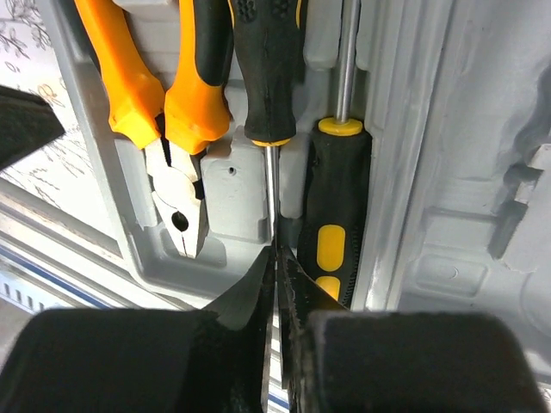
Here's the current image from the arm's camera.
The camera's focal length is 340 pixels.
How far laterally do the gripper fingers have to travel to be aligned with the pliers?
Options: 3.6 cm to the left | 3.6 cm to the right
Answer:
3.6 cm to the left
How far to go forward till I'm level with the pliers?
Answer:
1.6 cm.
Give the depth of the black-and-yellow screwdriver located at (331,234) relative to the camera.
Options: 45.7 cm | 12.2 cm | 23.6 cm
Answer:
12.2 cm
From the wrist camera view, is the black-and-yellow screwdriver located at (331,234) on the gripper's left side?
Options: No | Yes
Answer:
No
